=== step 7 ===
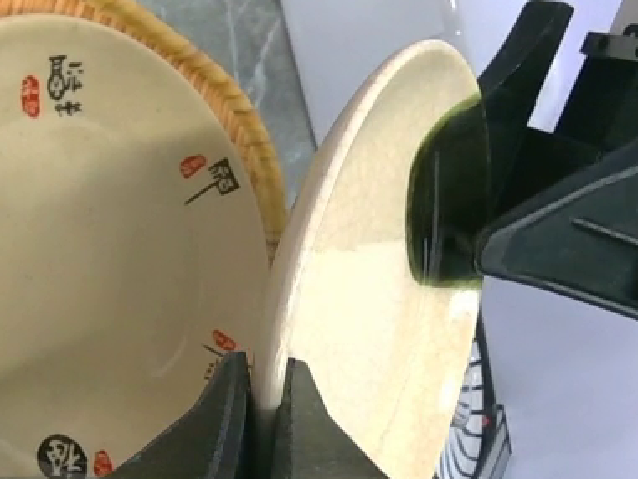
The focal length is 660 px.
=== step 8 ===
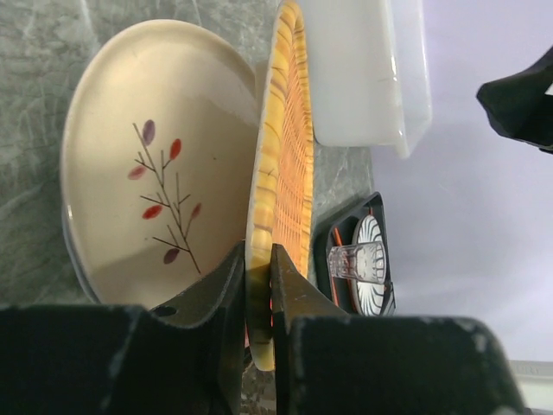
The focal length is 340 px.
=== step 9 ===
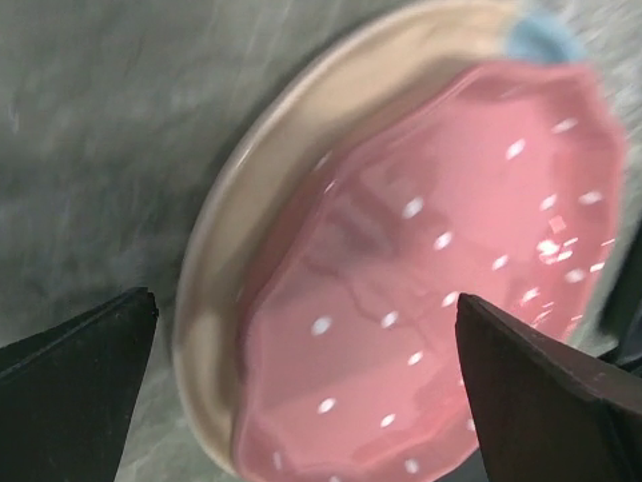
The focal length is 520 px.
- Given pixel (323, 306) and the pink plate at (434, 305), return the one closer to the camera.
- Pixel (323, 306).
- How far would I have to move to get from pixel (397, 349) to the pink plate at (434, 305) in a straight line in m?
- About 0.02 m.
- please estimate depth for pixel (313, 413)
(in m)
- About 0.20 m.
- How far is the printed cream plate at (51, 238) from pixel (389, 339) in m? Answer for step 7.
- About 0.11 m.
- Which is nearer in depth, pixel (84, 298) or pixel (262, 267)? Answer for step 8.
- Pixel (262, 267).
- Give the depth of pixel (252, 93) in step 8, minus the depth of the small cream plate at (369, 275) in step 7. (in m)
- 0.07 m.
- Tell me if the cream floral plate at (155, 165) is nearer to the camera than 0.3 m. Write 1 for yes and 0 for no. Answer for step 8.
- 1
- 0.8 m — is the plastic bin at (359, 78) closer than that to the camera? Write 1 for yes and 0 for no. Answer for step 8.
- 1
